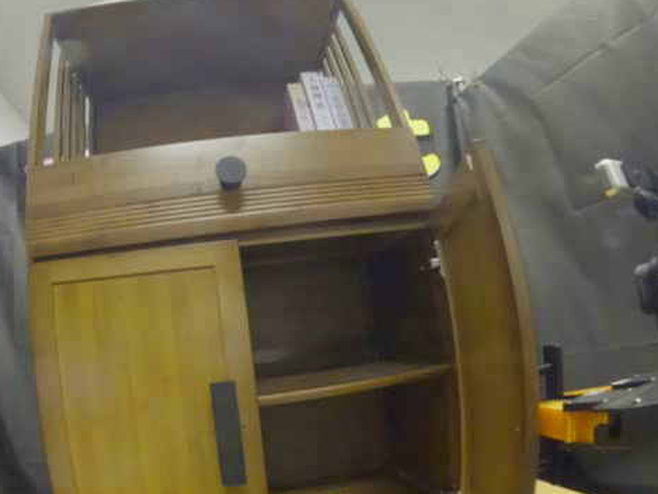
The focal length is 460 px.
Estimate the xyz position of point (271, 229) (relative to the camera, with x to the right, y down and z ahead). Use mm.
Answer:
(-81, -28, 637)

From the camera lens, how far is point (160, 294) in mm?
583

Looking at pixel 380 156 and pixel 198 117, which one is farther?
pixel 198 117

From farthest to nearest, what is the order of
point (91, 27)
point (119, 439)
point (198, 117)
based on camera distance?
1. point (198, 117)
2. point (91, 27)
3. point (119, 439)

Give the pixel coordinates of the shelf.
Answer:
[351, 381]

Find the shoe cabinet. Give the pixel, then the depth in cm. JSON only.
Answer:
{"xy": [194, 190], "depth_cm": 62.5}

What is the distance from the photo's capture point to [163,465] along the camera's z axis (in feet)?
1.720

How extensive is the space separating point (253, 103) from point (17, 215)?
977mm

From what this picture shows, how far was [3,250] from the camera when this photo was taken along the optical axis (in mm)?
1263

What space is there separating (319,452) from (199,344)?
0.451 m

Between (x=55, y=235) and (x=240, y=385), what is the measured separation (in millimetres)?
366

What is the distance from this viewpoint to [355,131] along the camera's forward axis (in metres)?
0.700

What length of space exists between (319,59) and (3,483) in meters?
1.743

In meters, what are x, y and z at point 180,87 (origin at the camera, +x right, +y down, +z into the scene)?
(-0.374, -0.500, 1.104)

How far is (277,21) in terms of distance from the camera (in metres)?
0.949

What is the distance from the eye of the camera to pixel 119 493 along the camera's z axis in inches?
19.53

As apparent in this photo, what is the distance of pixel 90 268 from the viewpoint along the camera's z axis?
0.566 m

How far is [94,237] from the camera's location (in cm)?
57.5

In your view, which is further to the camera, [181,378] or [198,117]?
[198,117]
